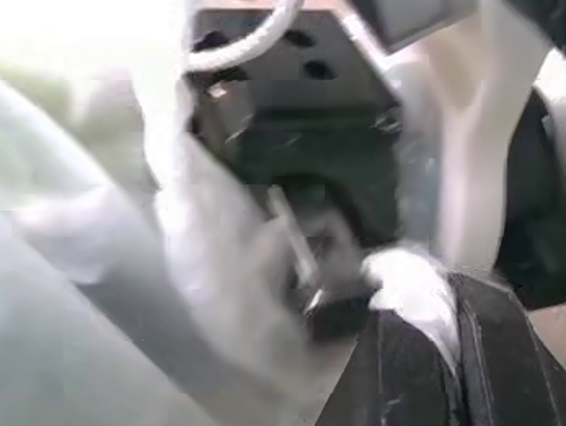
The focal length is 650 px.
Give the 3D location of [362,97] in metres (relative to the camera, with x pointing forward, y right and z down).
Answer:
(0.115, 0.014, -0.020)

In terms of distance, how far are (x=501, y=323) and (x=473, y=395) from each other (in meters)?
0.013

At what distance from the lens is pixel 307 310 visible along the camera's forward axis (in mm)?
115

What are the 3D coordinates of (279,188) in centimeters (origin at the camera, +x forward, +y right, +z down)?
(11.8, 0.0, -0.4)

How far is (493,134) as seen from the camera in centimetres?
10.1

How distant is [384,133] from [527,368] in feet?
0.192

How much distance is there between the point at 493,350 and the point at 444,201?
0.045 metres

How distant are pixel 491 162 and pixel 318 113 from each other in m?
0.031

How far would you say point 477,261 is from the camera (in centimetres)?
11.0

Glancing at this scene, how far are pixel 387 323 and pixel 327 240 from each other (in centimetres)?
4.1

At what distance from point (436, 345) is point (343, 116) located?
0.052 m

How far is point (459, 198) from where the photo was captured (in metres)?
0.105

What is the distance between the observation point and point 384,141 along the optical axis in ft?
0.377

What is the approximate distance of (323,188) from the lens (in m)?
0.117

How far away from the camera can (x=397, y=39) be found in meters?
0.090

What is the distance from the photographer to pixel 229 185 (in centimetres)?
11.7

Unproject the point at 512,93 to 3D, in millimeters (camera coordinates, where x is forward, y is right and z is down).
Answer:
(96, 35, -18)

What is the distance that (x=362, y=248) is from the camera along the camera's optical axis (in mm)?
117
